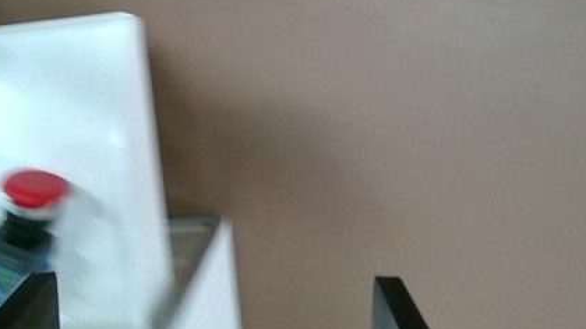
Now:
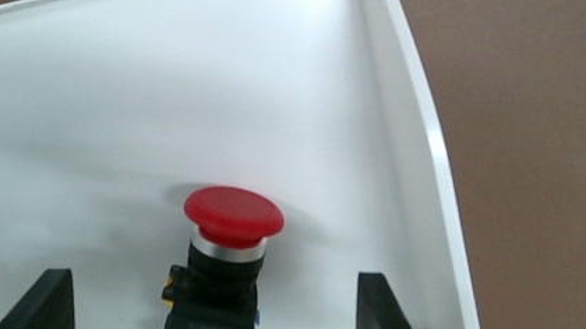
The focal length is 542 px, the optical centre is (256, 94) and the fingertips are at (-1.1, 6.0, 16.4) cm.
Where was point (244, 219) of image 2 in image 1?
[39, 196]
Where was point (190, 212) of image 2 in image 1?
[1, 186]
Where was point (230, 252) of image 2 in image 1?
[27, 215]
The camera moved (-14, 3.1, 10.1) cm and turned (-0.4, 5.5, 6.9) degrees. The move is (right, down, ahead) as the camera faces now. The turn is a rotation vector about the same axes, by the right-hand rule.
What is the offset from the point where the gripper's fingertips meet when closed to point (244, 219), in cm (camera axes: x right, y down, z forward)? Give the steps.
In image 1: (39, 196)
Lens distortion: small
Corrected for the turn = (39, 196) rotated by (0.4, -5.5, -6.9) degrees = (-9, 226)
Disparity in x = -9 - 244 = -253 px
Pixels from centre = -9 - 256 = -265 px
Depth = (focal length * move right - pixels from centre * move ahead) / disparity = (542 * (-14) - (-265) * 10.1) / (-253) = (-7588 - (-2676.5)) / (-253) = -4911.5 / (-253) = 19.4 cm
Right of the camera = (x - centre x) * depth / focal length = (244 - 256) * 19.4 / 542 = -0.4 cm
Down from the camera = (y - centre y) * depth / focal length = (219 - 94) * 19.4 / 542 = 4.5 cm
Offset = (right, down, depth) - fingertips = (-0.4, 4.5, 19.4) - (-1.1, 6.0, 16.4) = (0.7, -1.5, 3.0) cm
Is that point where the fingertips would close? no
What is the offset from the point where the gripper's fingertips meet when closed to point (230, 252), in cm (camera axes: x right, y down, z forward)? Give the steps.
In image 1: (27, 215)
Lens distortion: small
Corrected for the turn = (27, 215) rotated by (0.4, -5.5, -6.9) degrees = (-19, 247)
Disparity in x = -19 - 230 = -249 px
Pixels from centre = -19 - 256 = -275 px
Depth = (focal length * move right - pixels from centre * move ahead) / disparity = (542 * (-14) - (-275) * 10.1) / (-249) = (-7588 - (-2777.5)) / (-249) = -4810.5 / (-249) = 19.3 cm
Right of the camera = (x - centre x) * depth / focal length = (230 - 256) * 19.3 / 542 = -0.9 cm
Down from the camera = (y - centre y) * depth / focal length = (252 - 94) * 19.3 / 542 = 5.6 cm
Offset = (right, down, depth) - fingertips = (-0.9, 5.6, 19.3) - (-1.1, 6.0, 16.4) = (0.2, -0.4, 2.9) cm
Is that point where the fingertips would close? no
